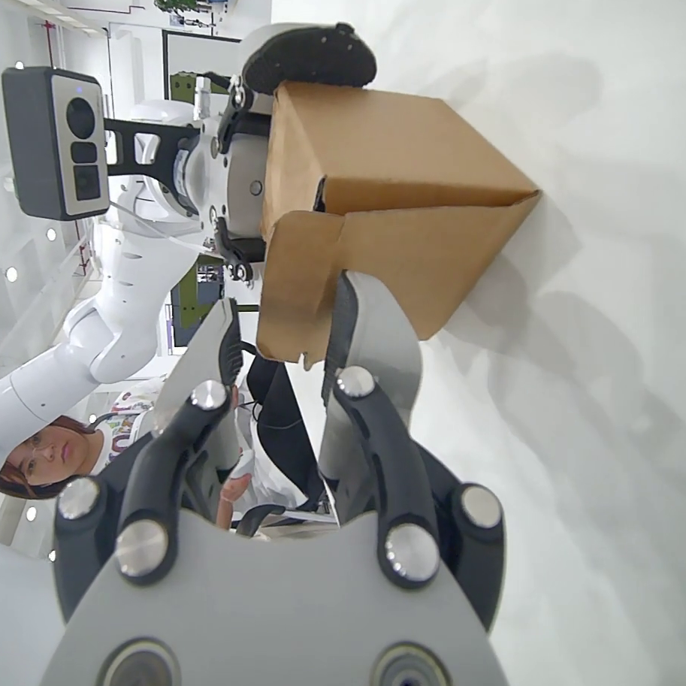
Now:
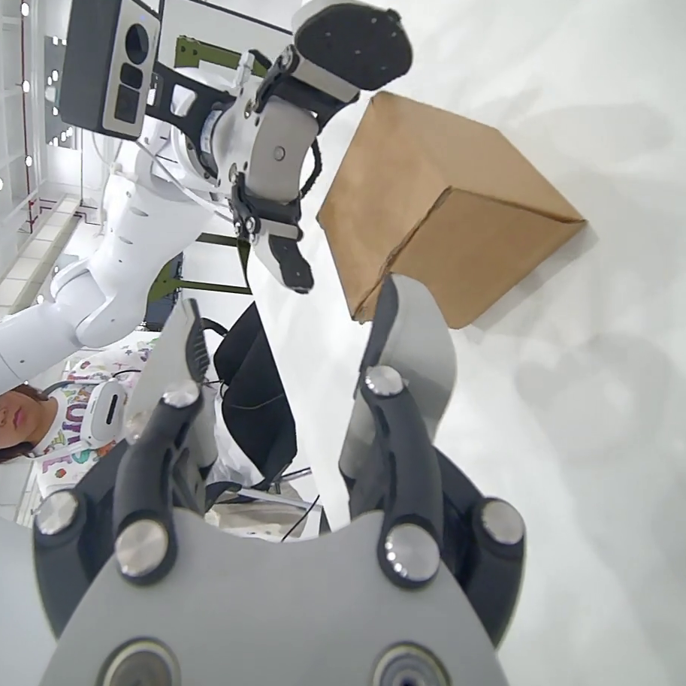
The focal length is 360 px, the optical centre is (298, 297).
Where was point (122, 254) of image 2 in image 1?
[123, 295]
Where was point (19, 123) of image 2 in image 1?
hidden
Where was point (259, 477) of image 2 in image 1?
[303, 498]
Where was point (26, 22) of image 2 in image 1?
hidden
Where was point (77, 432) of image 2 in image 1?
hidden
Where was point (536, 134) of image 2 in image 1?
[483, 106]
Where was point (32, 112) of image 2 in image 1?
hidden
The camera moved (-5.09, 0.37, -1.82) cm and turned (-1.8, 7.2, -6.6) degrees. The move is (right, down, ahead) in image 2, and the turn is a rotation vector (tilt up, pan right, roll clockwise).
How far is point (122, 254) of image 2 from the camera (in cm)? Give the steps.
In image 1: (123, 295)
Lens distortion: small
Without the rotation = (123, 295) rotated by (1.8, -7.2, 6.6) degrees = (65, 259)
Disparity in x = 65 - 122 = -57 px
Pixels from centre = 65 - 298 = -233 px
Depth = (focal length * move right - pixels from centre * move ahead) / disparity = (360 * (-5.09) - (-233) * (-1.82)) / (-57) = (-1832.4 - 424.06) / (-57) = -2256.46 / (-57) = 39.6 cm
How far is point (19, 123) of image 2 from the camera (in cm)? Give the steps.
In image 1: hidden, so can't triangulate
Depth ≈ 511.2 cm
